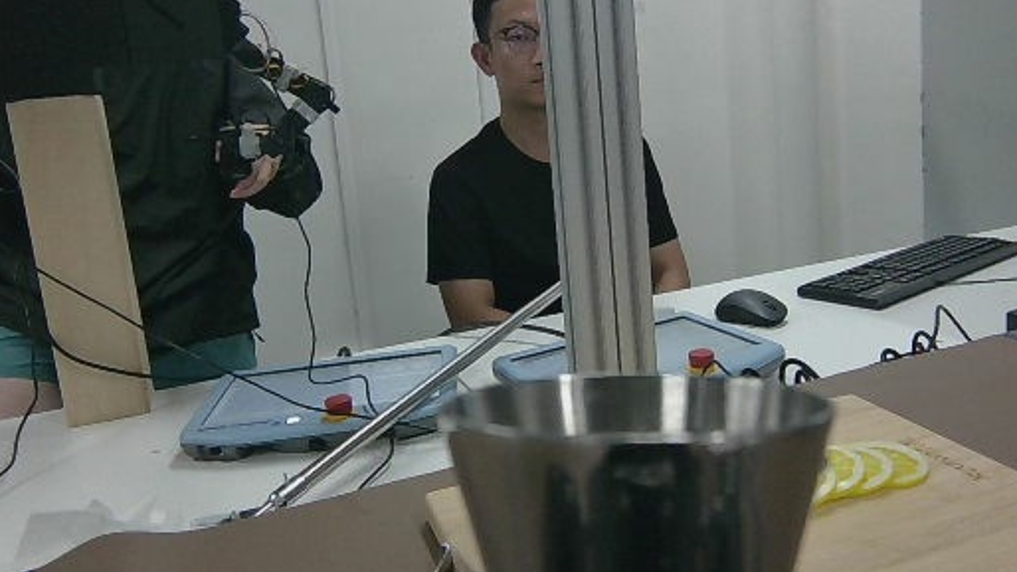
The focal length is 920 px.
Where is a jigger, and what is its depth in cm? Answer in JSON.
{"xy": [638, 505], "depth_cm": 10.0}
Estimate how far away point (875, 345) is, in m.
1.160
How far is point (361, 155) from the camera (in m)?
2.515
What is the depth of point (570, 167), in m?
0.636
